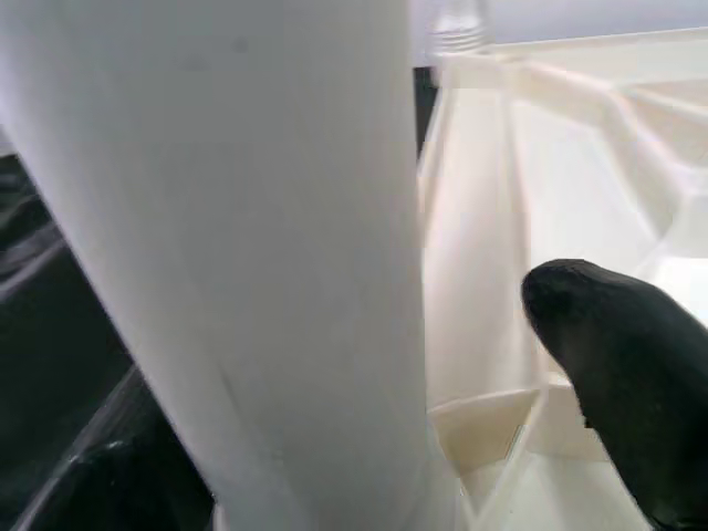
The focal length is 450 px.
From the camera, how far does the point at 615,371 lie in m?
0.07

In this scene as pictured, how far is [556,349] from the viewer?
0.09 metres

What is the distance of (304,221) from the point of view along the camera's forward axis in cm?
5.3

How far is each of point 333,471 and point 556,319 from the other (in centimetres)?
5.1

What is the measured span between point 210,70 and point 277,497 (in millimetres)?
55

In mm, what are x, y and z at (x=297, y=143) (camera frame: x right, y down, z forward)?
(-6, -13, 50)

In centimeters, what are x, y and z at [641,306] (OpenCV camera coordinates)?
(4.4, 0.7, 6.9)

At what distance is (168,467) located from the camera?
6.1 cm

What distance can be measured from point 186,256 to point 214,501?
0.125 feet

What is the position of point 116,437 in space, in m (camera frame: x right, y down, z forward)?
(-0.031, 0.023, 0.058)

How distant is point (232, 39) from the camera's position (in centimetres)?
4.3

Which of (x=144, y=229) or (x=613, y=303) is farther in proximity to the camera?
(x=613, y=303)

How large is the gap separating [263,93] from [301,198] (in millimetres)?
12

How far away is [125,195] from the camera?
0.05 meters

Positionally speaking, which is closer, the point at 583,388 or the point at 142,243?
the point at 142,243

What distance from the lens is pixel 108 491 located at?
56 millimetres

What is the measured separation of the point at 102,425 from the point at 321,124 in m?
0.05

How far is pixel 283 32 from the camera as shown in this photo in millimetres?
46

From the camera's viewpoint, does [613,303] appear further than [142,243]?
Yes

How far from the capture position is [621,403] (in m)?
0.07
